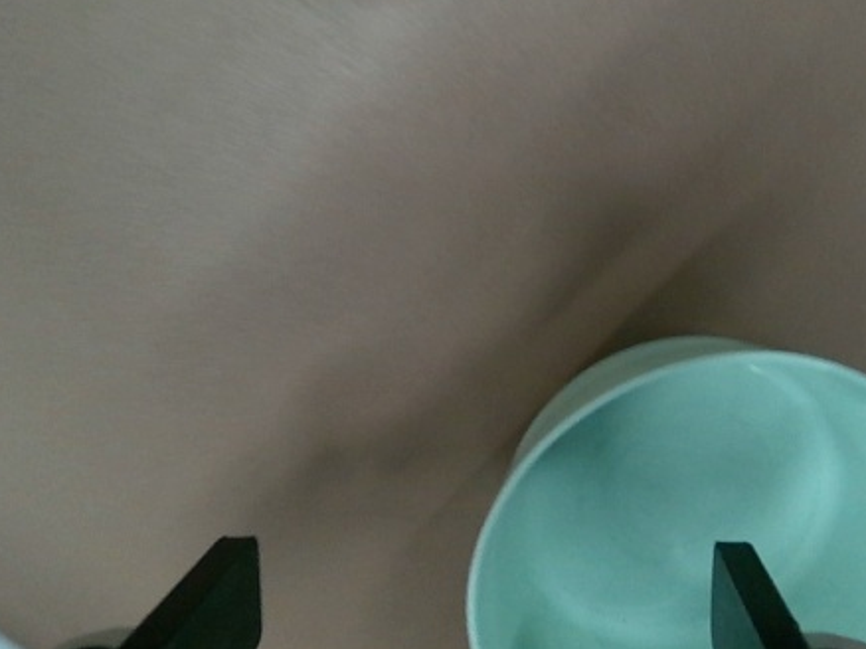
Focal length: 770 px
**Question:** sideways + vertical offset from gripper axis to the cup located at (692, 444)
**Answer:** Correction is 54 mm right and 7 mm up.

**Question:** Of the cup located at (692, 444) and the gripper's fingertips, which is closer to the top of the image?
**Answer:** The cup located at (692, 444) is closer to the top edge than the gripper's fingertips.

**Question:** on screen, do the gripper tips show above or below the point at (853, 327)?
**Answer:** In the image, the gripper tips are below the point at (853, 327).

